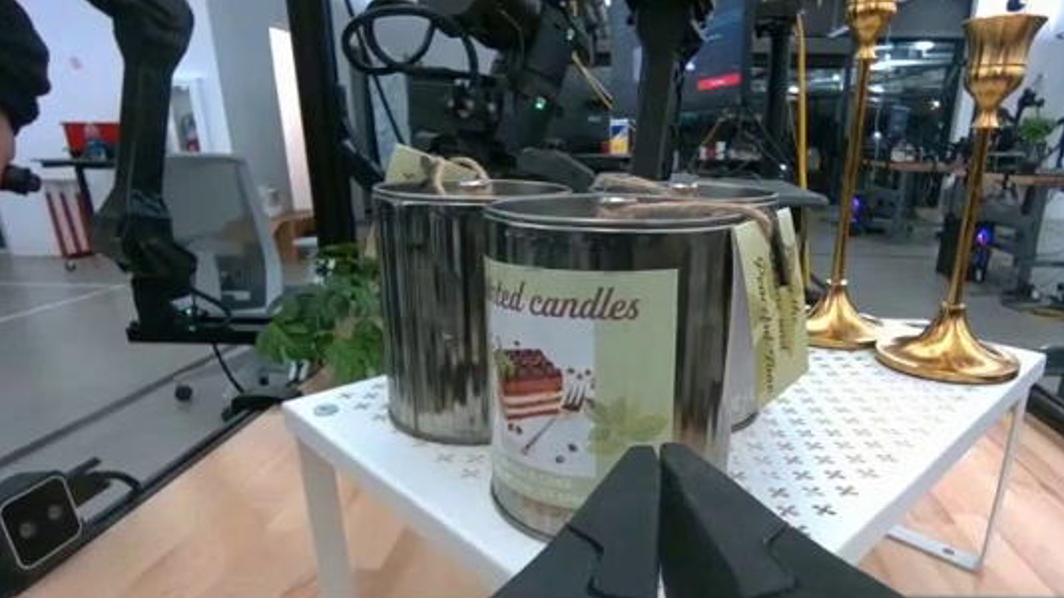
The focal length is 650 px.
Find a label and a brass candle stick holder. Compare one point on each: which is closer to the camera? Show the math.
Label: pixel (584, 325), depth ≈ 15.7 cm
Brass candle stick holder: pixel (943, 355), depth ≈ 31.6 cm
Comparison: 15.7 < 31.6
Closer: label
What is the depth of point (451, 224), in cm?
21.2
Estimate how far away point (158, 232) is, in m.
0.74
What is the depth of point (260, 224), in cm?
234.3
